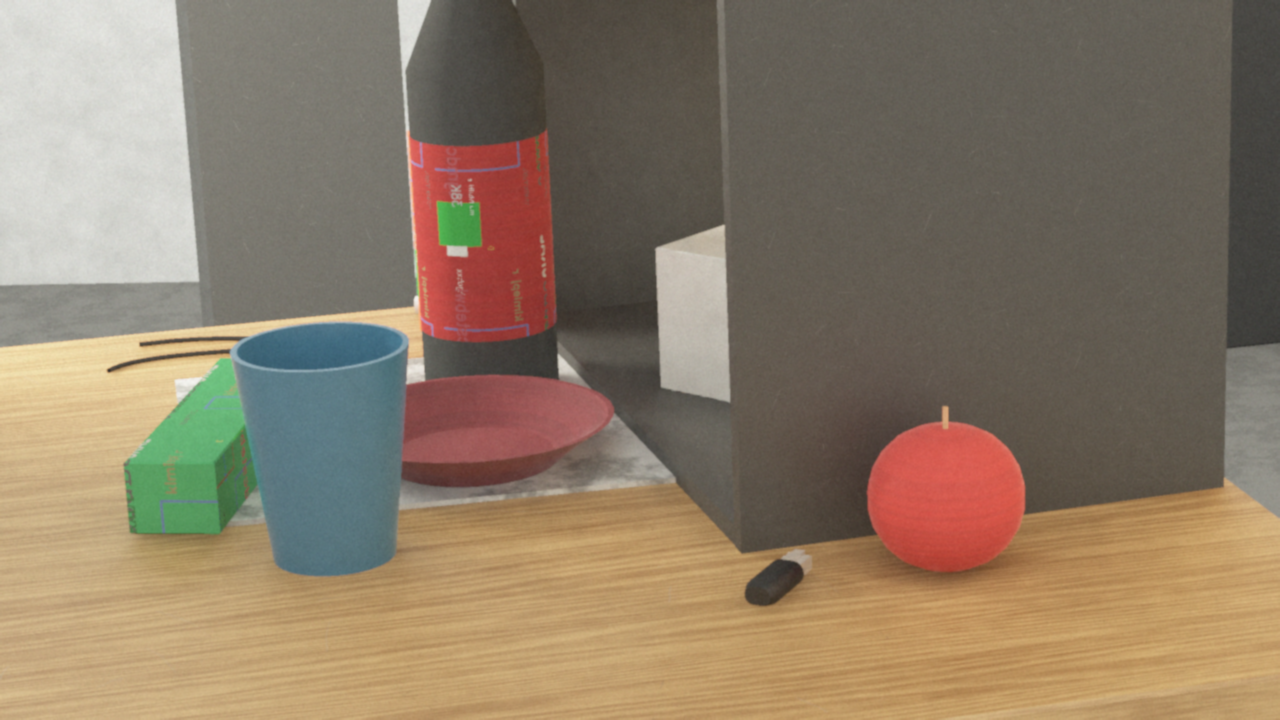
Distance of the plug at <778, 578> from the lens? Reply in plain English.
Seen from the camera, the plug at <778, 578> lies at a depth of 1.35 meters.

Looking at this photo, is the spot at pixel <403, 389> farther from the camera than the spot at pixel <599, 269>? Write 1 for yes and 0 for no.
0

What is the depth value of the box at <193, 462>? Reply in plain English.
The box at <193, 462> lies at roughly 1.45 meters from the camera.

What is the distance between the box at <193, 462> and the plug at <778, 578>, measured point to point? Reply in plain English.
The actual distance between the box at <193, 462> and the plug at <778, 578> is close to 0.30 meters.

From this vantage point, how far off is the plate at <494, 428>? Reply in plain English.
In camera coordinates, the plate at <494, 428> has a depth of 1.59 meters.

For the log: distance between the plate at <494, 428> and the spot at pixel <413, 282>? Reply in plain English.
The Euclidean distance from the plate at <494, 428> to the spot at pixel <413, 282> measures 1.59 meters.

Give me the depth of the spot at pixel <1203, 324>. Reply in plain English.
The estimated depth of the spot at pixel <1203, 324> from the camera is 1.45 meters.

